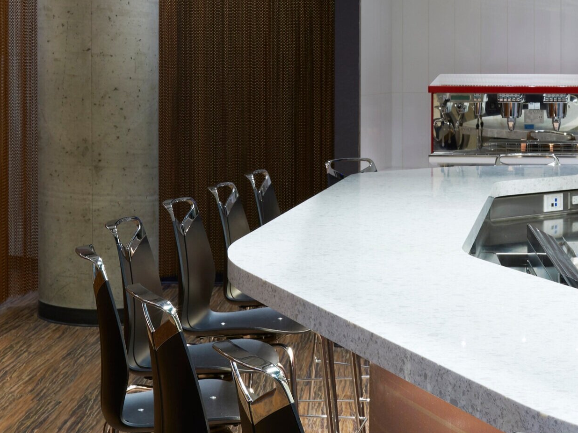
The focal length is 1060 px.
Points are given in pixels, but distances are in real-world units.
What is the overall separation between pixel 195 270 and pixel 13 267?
364cm

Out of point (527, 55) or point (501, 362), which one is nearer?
point (501, 362)

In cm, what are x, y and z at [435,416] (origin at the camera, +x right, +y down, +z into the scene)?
(28, 38, 199)

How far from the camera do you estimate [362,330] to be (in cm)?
158

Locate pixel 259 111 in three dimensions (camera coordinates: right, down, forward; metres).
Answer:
(-0.19, -0.70, 7.08)

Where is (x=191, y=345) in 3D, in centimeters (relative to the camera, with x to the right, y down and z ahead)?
(-24, 31, 260)

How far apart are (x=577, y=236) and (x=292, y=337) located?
69.3 inches

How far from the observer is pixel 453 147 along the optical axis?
6.01m

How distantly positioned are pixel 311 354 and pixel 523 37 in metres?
2.76

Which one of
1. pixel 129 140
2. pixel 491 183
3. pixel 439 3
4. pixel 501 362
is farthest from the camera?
pixel 439 3

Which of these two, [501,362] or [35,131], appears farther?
[35,131]

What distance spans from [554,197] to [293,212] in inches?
55.2

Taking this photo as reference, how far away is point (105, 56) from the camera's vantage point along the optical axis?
5670 millimetres

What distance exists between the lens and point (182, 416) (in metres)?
1.69

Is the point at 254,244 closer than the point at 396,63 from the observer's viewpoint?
Yes

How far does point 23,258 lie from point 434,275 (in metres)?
4.77

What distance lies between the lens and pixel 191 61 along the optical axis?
7.00m

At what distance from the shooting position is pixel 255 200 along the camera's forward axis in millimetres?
3736

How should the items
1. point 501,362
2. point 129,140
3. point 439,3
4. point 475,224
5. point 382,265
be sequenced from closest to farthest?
point 501,362
point 382,265
point 475,224
point 129,140
point 439,3

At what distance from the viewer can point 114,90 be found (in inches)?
225

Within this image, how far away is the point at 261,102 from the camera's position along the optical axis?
7074 millimetres

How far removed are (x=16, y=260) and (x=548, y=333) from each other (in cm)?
523

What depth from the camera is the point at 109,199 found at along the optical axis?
18.9 ft
